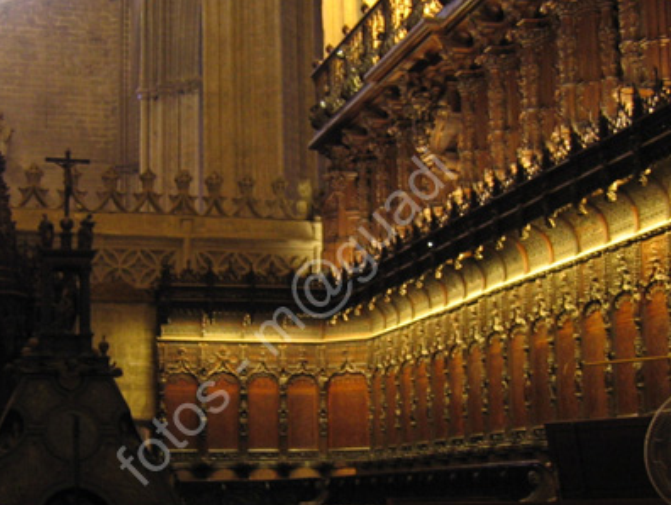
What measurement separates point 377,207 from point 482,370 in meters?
4.99

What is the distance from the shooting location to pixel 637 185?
1097cm

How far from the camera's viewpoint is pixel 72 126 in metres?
34.4

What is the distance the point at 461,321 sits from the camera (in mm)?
14968

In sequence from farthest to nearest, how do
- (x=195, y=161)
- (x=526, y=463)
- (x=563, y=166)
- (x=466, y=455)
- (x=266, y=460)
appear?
(x=195, y=161), (x=266, y=460), (x=466, y=455), (x=563, y=166), (x=526, y=463)

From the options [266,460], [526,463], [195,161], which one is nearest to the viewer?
[526,463]

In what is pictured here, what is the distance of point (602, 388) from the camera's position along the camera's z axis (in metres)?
11.8

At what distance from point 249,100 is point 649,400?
14.9 metres

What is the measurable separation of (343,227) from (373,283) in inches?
116

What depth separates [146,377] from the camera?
17.9 meters

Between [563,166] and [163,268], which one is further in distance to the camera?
[163,268]

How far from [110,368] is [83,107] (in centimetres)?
2845

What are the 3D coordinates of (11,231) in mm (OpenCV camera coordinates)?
(-3986, -262, 16455)

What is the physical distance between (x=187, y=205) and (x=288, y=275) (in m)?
1.83

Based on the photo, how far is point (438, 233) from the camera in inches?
571

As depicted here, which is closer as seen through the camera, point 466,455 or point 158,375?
point 466,455

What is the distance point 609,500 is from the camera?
3974 mm

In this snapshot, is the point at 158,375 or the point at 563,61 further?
the point at 158,375

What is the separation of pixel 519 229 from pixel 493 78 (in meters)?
2.69

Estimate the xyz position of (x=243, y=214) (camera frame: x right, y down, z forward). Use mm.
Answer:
(-1461, -600, 21310)

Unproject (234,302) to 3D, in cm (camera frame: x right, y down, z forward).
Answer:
(-135, 67, 1799)

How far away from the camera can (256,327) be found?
710 inches

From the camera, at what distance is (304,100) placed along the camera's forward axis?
25.0 m
